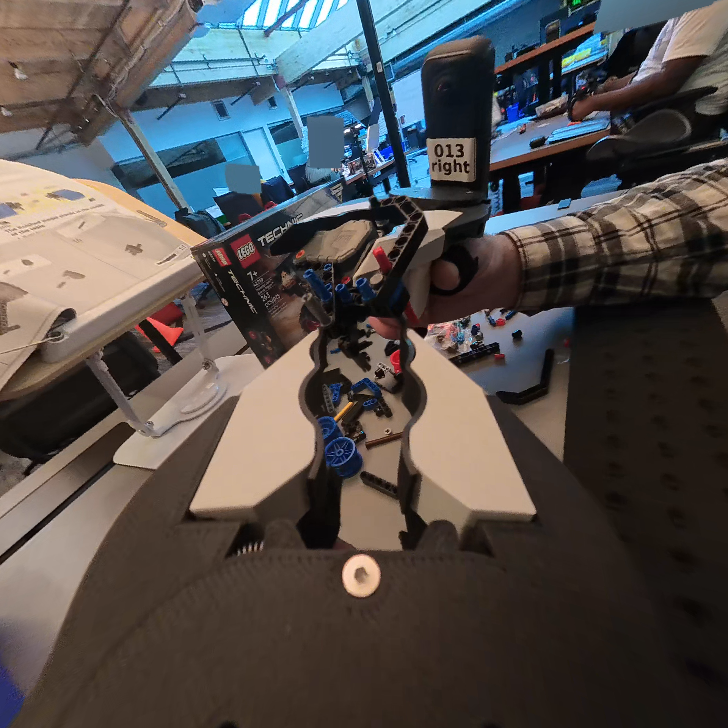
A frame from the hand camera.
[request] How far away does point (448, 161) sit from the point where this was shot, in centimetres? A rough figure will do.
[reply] The camera sees point (448, 161) at a depth of 23 cm.
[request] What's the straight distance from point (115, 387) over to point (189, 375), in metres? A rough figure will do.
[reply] The distance of point (115, 387) from point (189, 375) is about 0.21 m.
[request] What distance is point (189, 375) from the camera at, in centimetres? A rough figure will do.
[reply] Point (189, 375) has a depth from the camera of 56 cm.
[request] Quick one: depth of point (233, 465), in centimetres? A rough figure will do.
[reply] Point (233, 465) appears at a camera distance of 7 cm.
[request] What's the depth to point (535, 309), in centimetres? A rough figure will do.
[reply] From the viewpoint of this photo, point (535, 309) is 30 cm away.
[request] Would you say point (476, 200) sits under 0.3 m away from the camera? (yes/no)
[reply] Yes
